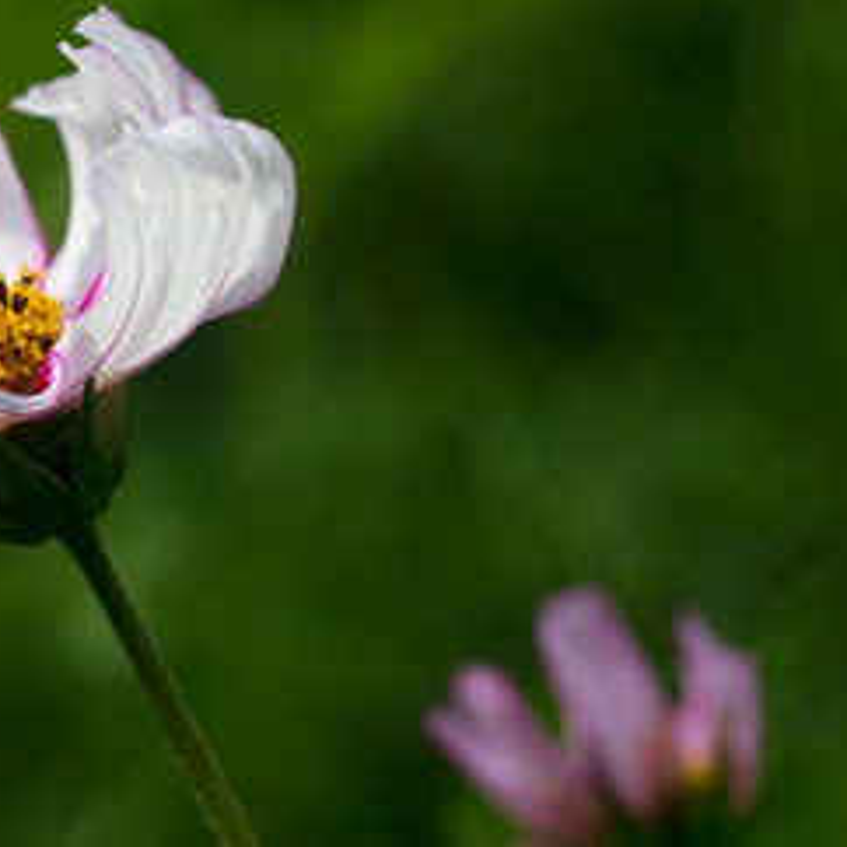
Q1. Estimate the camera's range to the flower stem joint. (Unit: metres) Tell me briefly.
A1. Maybe 0.25 metres.

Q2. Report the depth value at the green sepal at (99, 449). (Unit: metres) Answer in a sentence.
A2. It's 0.25 metres away.

